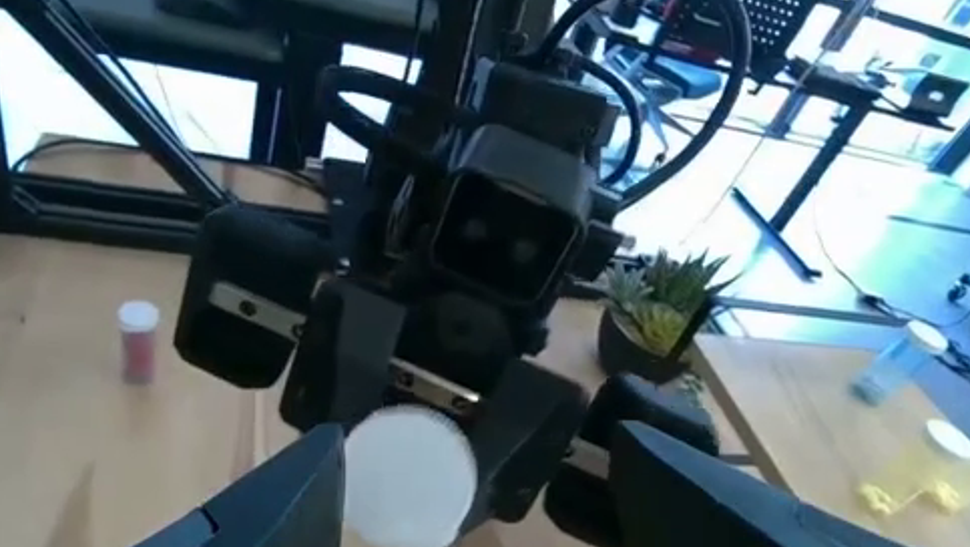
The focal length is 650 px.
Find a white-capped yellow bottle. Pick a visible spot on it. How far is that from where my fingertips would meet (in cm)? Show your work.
Where the fingertips would meet: pixel (490, 447), depth: about 10.9 cm
White-capped yellow bottle: pixel (942, 449), depth: about 34.4 cm
Forward = object depth - fingertip depth = 34.4 - 10.9 = 23.5 cm
Right of the fingertips: about 26.5 cm
Down from the fingertips: about 4.2 cm
Straight-line distance = sqrt(forward^2 + right^2 + down^2) = sqrt(23.5^2 + 26.5^2 + 4.2^2) = 35.7 cm
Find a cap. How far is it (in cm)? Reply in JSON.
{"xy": [928, 338], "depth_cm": 42.8}
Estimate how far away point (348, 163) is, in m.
0.757
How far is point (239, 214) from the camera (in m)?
0.230
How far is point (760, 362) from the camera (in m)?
0.470
